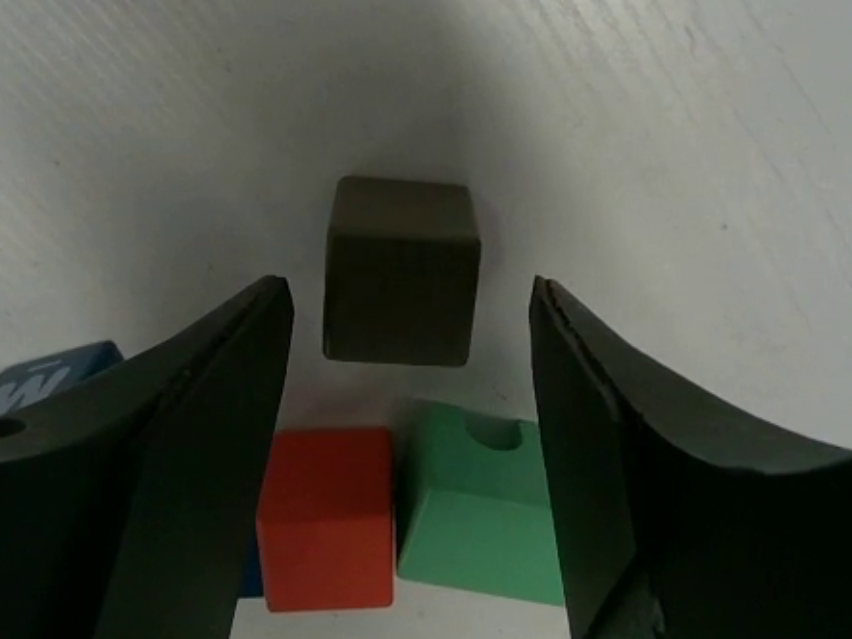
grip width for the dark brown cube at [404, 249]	1.1 in.
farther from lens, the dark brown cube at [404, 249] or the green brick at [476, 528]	The green brick.
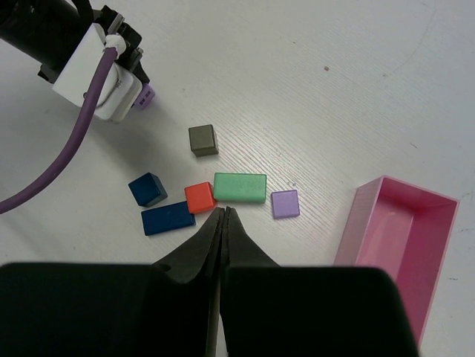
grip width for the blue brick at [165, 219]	1.1 in.
